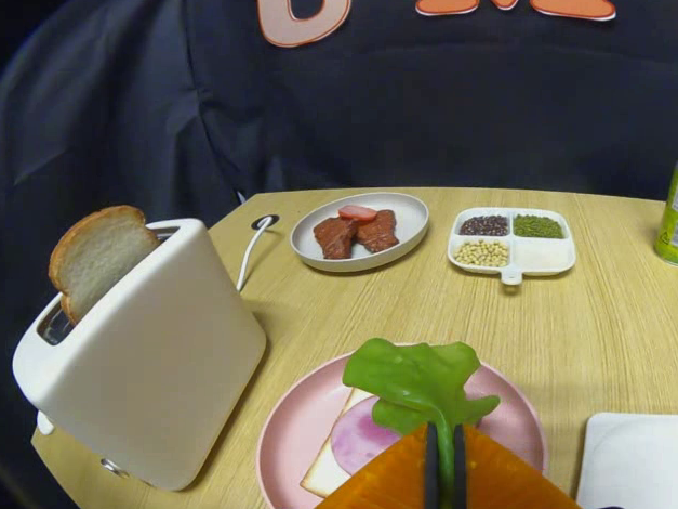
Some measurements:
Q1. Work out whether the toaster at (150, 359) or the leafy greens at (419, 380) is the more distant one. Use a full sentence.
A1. Between the toaster at (150, 359) and the leafy greens at (419, 380), the more distant from the lens is the toaster.

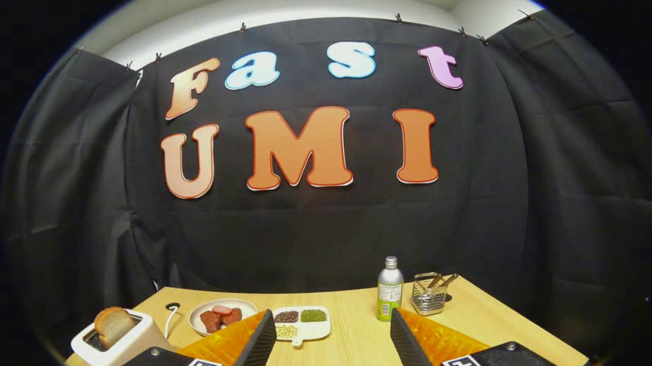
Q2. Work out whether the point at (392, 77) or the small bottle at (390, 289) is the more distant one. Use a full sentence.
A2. Between the point at (392, 77) and the small bottle at (390, 289), the more distant from the lens is the point at (392, 77).

